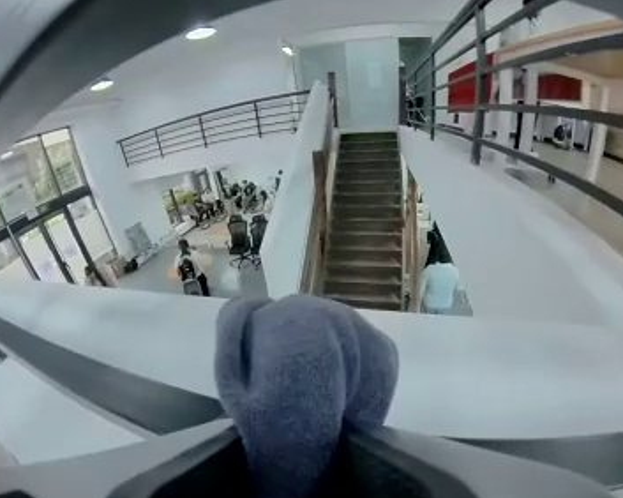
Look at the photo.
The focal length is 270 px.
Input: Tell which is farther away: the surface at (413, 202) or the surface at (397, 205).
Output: the surface at (397, 205)
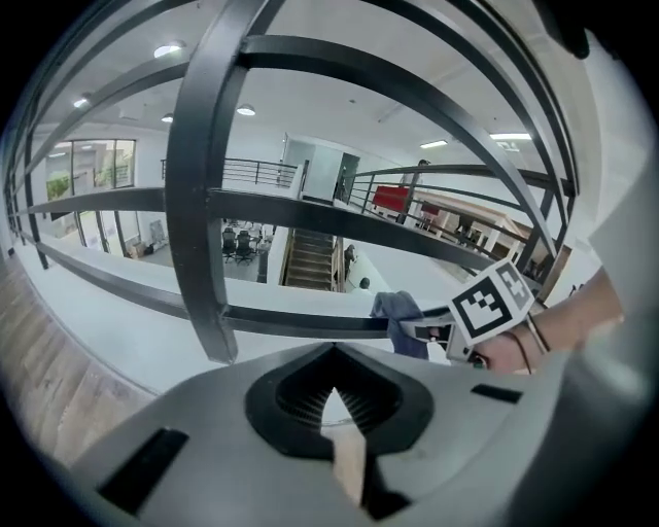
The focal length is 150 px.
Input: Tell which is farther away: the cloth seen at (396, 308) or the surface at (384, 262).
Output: the surface at (384, 262)
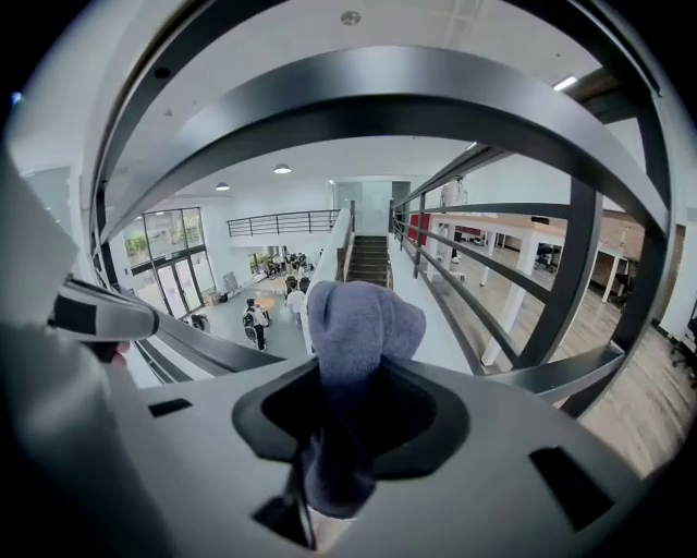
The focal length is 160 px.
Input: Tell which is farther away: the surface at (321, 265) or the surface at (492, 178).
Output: the surface at (492, 178)
